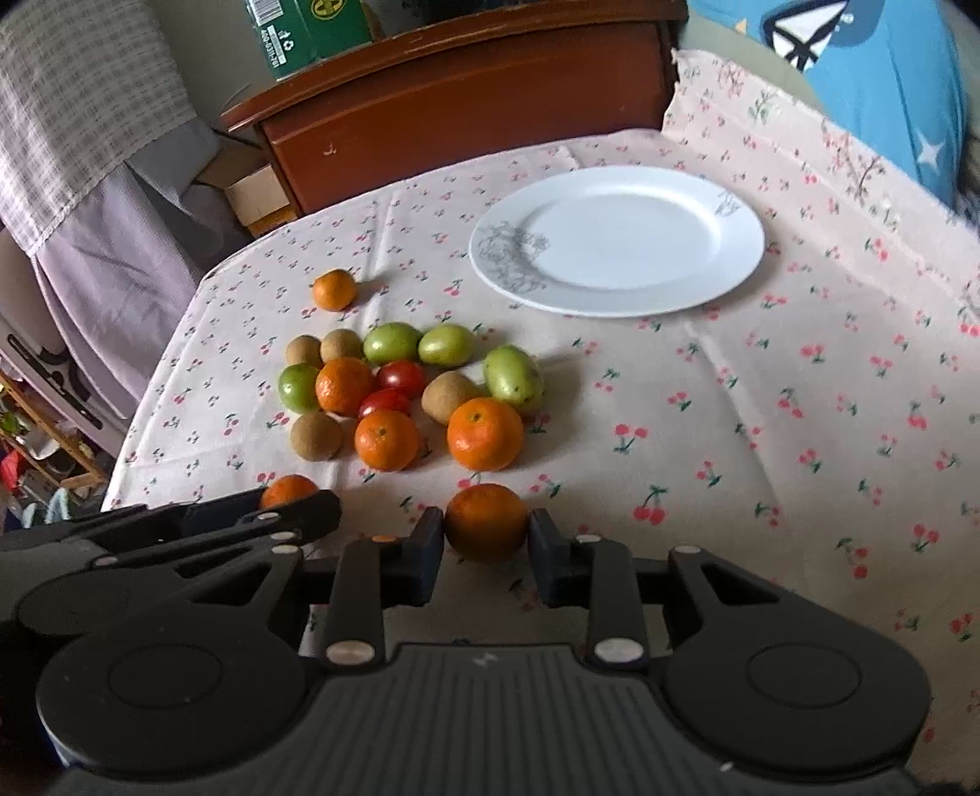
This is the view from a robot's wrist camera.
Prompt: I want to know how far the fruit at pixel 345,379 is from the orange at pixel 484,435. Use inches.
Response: 3.6 in

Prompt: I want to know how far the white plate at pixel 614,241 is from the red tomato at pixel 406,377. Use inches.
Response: 6.7 in

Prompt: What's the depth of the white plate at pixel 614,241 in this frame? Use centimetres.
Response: 28.9 cm

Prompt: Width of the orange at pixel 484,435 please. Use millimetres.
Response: 33 mm

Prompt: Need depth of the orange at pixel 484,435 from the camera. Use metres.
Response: 0.187 m

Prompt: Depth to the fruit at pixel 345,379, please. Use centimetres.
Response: 23.3 cm

